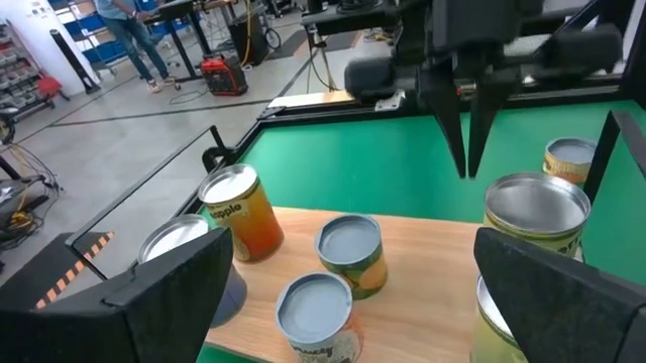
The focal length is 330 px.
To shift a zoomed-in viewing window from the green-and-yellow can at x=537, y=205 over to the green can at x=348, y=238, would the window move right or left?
Left.

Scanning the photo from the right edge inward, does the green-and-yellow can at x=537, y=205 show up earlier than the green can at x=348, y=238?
Yes.

